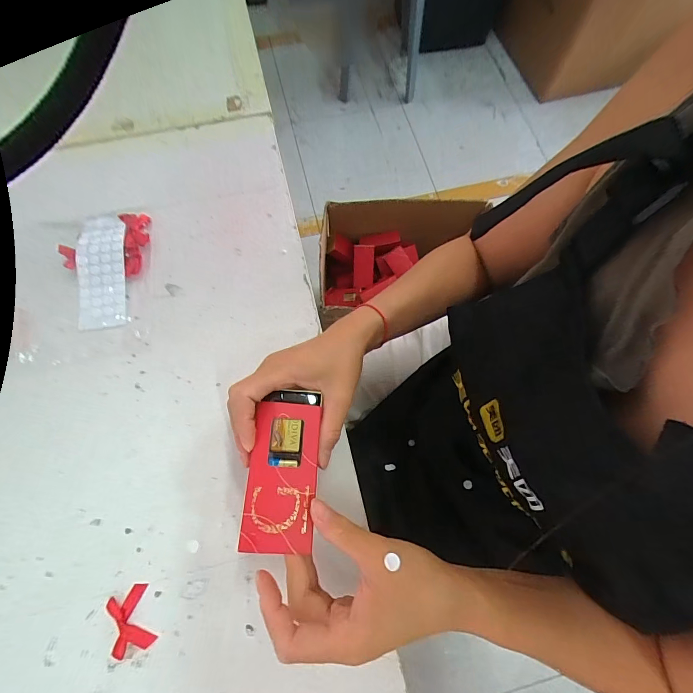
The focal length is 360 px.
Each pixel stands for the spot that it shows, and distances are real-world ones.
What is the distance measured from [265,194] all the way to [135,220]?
0.147m

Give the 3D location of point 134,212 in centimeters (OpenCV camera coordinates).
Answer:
(-24.1, -15.2, 40.6)

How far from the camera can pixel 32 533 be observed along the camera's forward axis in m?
0.305

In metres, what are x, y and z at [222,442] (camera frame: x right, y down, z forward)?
(-0.113, 0.088, 0.327)

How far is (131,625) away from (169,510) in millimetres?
85

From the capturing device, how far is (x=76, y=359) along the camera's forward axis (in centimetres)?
35.3

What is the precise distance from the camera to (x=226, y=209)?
16.12 inches

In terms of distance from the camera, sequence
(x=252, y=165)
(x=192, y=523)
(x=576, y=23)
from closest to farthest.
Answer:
(x=192, y=523) < (x=252, y=165) < (x=576, y=23)

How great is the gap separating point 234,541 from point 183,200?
362mm

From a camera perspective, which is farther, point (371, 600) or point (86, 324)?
point (86, 324)

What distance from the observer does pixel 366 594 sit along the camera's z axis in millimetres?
223

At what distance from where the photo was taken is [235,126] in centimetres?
45.2

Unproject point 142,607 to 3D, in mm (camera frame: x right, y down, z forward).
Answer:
(-164, 209, 287)

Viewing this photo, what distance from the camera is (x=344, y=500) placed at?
31.4 centimetres

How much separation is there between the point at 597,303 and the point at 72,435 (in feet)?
1.442

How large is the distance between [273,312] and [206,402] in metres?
0.110

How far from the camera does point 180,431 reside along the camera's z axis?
0.332 meters

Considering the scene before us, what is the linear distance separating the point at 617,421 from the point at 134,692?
39.2 centimetres

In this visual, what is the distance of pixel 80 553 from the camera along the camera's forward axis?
30.1 cm

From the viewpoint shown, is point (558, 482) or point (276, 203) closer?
point (558, 482)

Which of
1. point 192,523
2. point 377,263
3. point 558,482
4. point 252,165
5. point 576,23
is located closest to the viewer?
point 558,482

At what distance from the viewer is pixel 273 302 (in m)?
0.373

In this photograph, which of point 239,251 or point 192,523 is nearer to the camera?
point 192,523
